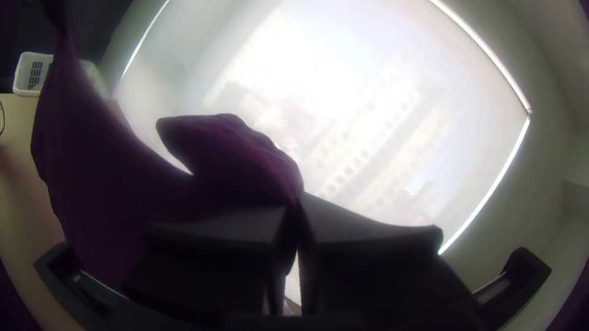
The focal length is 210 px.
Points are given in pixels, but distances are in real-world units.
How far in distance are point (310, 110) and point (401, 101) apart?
33.2 centimetres

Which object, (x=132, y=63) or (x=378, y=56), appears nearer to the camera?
(x=378, y=56)

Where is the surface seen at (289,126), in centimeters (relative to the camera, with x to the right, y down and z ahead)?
(-1.9, -5.0, 76.2)

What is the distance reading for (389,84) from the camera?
2.220 feet

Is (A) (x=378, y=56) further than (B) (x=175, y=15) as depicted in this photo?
No

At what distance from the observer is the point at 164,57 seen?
2.845 feet

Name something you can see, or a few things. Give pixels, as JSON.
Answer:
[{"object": "t-shirt", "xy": [233, 159]}]

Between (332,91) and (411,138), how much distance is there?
0.332 meters

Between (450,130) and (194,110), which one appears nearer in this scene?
(450,130)

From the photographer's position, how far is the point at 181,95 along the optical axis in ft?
2.798

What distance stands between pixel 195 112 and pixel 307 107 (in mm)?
486

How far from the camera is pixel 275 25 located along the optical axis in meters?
0.758

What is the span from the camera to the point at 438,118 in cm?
63.7

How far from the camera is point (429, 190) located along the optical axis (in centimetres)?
65.2

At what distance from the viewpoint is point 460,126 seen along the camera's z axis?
24.15 inches

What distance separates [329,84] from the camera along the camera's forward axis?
0.724 m

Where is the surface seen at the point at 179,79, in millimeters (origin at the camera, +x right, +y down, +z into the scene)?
(-541, -283, 852)

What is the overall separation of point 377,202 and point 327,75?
19.51 inches
